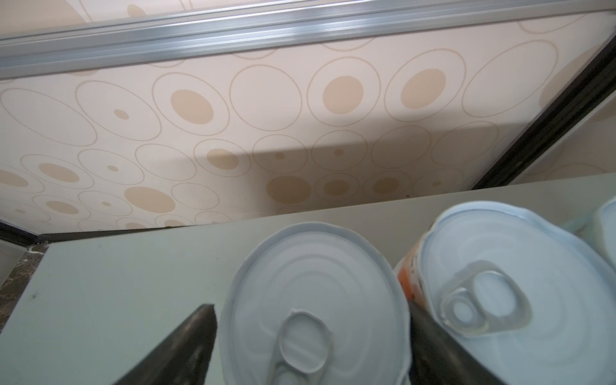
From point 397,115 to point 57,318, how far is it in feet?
1.356

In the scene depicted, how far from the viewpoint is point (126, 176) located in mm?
448

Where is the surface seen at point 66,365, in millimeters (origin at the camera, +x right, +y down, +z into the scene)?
(-150, 102, 134)

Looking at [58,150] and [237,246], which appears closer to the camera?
[237,246]

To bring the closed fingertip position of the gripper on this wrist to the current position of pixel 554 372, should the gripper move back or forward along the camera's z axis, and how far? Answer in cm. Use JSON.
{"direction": "back", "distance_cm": 2.3}

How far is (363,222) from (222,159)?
32.9 centimetres

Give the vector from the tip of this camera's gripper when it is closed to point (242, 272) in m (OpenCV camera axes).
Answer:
(-0.028, -0.016, 0.001)

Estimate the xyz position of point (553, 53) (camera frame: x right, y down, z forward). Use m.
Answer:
(0.302, -0.158, 0.265)

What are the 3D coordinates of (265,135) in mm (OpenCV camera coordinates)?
(-72, -86, 367)

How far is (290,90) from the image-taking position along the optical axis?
30.3 centimetres

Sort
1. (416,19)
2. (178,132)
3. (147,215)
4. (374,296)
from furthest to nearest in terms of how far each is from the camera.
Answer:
(147,215) → (178,132) → (416,19) → (374,296)

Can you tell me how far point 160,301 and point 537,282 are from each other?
207mm

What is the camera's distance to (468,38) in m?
0.252

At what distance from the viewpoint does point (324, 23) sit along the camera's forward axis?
0.214 m

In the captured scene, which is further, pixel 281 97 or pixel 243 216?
pixel 243 216

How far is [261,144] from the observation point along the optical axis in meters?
0.386

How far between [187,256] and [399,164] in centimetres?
39.2

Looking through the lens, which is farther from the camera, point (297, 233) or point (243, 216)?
point (243, 216)

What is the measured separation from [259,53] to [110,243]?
0.238 metres

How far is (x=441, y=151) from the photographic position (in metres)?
0.400

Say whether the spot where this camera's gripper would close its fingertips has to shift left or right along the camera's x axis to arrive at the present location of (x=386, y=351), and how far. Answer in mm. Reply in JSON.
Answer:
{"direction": "right", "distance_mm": 30}

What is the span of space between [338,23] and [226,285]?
242mm

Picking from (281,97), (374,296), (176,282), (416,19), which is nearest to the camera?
(374,296)

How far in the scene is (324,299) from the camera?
8.8 centimetres

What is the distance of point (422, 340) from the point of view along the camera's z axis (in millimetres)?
77

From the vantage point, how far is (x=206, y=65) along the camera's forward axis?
0.272 metres

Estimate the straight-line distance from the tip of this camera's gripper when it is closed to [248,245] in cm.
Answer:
8.5
